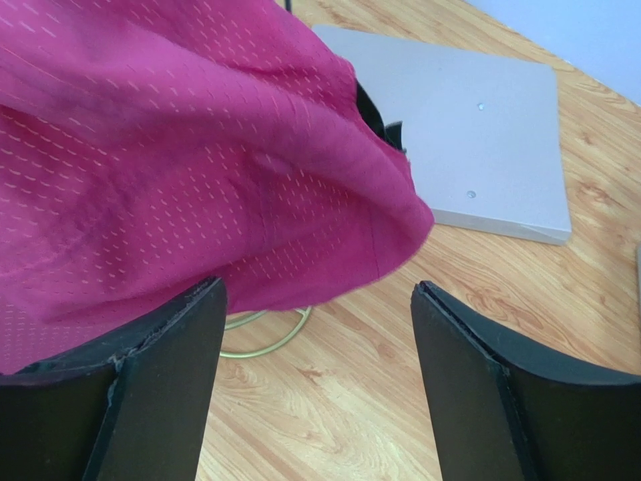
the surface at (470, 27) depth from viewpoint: 55.2 centimetres
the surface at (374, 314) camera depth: 42.4 centimetres
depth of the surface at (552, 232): 45.0 centimetres
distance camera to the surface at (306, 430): 38.6 centimetres
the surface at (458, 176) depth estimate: 46.2 centimetres
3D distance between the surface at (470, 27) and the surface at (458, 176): 23.0 centimetres
